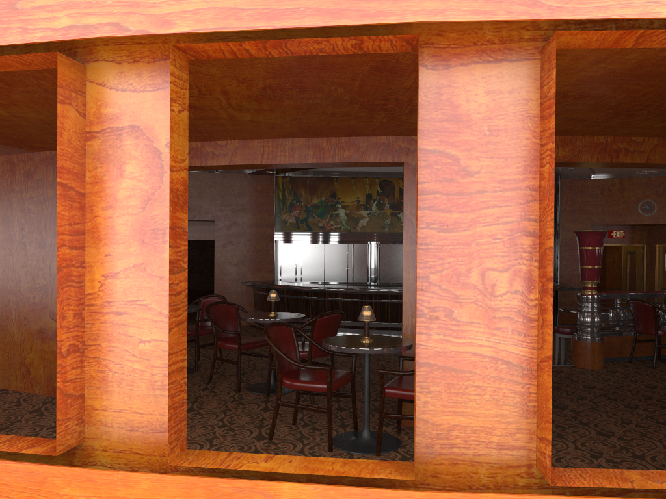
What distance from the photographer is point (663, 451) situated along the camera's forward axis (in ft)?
12.9

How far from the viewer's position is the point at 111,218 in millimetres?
2182

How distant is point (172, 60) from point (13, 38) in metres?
0.57

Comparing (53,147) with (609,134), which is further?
(53,147)

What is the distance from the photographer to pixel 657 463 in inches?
146

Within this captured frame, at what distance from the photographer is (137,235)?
216cm

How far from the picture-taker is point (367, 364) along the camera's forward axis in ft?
13.3

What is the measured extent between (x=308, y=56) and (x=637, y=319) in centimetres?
603

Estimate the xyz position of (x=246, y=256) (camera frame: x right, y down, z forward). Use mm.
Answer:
(-2034, -12, 13512)

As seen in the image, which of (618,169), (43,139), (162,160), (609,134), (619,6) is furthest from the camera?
(618,169)

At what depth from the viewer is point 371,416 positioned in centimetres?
474

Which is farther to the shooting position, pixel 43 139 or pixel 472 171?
pixel 43 139

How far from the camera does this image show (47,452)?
2.09 m

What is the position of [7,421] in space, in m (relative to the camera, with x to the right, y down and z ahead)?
(-2.55, 1.28, 4.51)

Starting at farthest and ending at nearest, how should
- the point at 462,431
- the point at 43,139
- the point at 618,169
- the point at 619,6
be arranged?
the point at 618,169 > the point at 43,139 > the point at 462,431 > the point at 619,6

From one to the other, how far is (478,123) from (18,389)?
17.1ft

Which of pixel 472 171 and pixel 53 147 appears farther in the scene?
pixel 53 147

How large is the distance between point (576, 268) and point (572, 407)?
973cm

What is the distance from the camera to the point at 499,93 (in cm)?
199

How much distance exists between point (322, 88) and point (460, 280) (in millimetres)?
1628

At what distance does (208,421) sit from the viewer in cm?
456

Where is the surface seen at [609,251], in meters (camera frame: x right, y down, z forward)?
(7.93, -0.16, 16.56)

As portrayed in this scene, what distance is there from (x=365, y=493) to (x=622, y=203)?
13.8m
